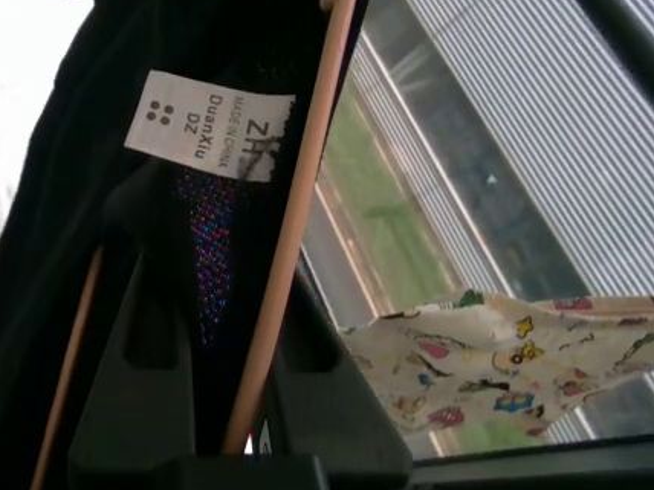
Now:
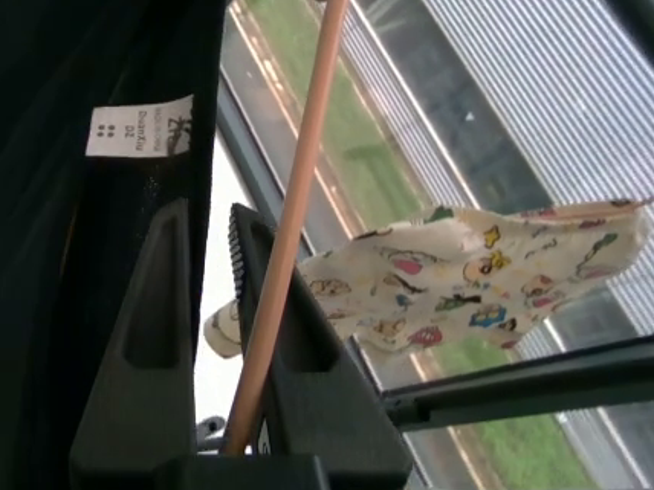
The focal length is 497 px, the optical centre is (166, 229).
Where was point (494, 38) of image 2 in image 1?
[519, 106]
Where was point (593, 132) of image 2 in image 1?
[621, 205]
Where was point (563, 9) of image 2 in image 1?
[589, 82]
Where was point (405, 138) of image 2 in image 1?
[427, 199]
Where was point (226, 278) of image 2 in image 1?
hidden
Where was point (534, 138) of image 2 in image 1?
[559, 207]
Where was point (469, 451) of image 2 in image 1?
out of view
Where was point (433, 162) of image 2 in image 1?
[454, 224]
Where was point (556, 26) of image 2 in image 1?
[583, 98]
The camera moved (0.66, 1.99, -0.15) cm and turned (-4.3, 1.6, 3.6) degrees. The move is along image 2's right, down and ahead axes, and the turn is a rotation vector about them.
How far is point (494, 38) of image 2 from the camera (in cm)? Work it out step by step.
Same point in image 1: (519, 106)
Lens distortion: small
Without the rotation = (519, 106) rotated by (4.3, -1.6, -3.6) degrees = (497, 47)
Shift in y = 47 − 38 = 9 px, too small to triangulate
Estimated depth ≈ 110.3 cm
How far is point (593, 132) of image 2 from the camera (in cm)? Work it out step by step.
Same point in image 1: (621, 205)
Lens distortion: too large to triangulate
Estimated depth ≈ 99.1 cm
